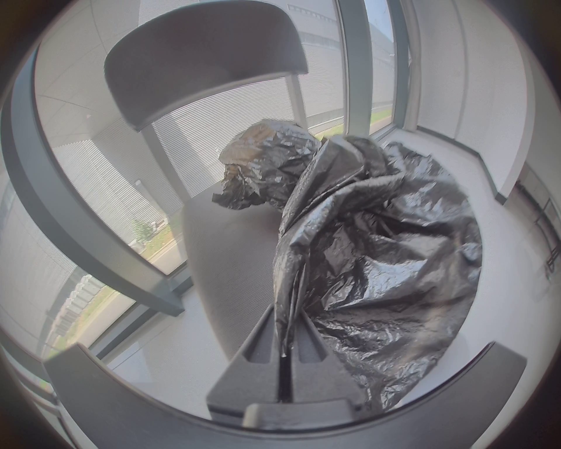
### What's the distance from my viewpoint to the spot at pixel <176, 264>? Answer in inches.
I'd estimate 23.5 in.

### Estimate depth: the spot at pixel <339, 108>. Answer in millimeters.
814 mm.

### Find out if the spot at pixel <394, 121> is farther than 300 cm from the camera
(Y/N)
N.

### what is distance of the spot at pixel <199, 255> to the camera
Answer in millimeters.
It's 169 mm away.

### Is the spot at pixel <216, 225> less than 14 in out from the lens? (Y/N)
Y.

